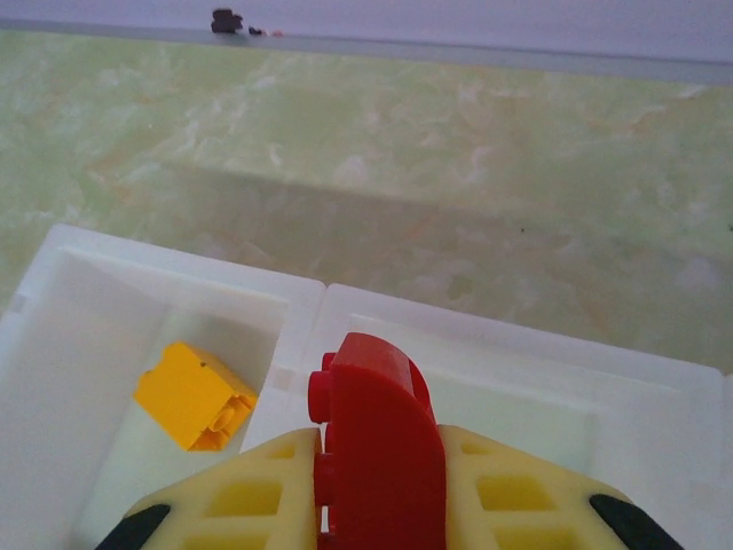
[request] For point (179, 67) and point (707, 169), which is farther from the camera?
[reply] point (179, 67)
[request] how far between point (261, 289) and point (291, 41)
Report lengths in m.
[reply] 0.238 metres
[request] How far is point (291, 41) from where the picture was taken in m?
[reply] 0.318 metres
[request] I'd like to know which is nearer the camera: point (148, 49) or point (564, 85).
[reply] point (564, 85)
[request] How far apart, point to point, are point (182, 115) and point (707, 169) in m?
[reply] 0.312 metres
